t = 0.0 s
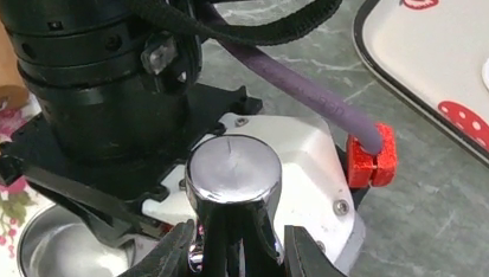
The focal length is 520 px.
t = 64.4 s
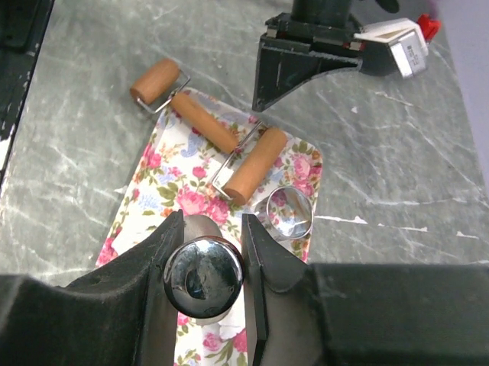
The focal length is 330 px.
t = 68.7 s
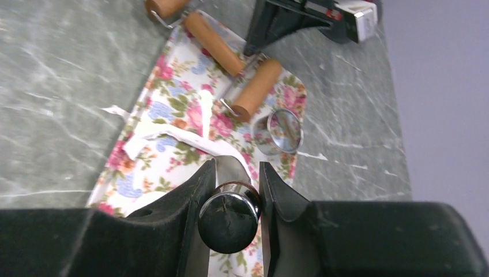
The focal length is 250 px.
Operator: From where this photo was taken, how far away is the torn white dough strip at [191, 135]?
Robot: Approximately 11 inches.
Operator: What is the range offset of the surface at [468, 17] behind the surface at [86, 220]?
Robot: Depth difference is 20 inches.
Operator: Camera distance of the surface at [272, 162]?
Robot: It's roughly 13 inches from the lens.
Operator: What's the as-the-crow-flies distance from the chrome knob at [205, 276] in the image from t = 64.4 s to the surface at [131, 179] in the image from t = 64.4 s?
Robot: Around 11 inches.
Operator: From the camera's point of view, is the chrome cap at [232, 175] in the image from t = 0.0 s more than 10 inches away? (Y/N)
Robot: N
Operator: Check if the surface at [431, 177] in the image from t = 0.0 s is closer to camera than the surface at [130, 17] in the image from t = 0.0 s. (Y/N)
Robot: N
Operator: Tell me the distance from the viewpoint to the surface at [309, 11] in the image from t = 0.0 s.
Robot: Looks like 6 inches.
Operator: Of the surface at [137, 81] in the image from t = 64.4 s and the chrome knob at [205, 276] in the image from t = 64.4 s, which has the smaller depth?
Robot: The chrome knob at [205, 276] in the image from t = 64.4 s is closer to the camera.
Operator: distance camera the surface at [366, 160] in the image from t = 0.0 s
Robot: Roughly 7 inches from the viewpoint.
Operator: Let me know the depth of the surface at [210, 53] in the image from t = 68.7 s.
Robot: I'd say 12 inches.
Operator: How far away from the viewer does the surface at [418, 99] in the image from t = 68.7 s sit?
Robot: Approximately 23 inches.
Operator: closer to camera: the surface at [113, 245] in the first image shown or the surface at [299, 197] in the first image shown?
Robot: The surface at [299, 197] in the first image shown is nearer.
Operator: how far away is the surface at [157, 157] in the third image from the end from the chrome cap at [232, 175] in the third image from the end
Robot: Around 4 inches, point to point.
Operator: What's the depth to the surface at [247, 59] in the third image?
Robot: Maybe 14 inches.
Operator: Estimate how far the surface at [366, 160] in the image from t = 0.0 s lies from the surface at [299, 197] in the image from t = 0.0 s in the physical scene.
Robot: The distance is about 1 inch.
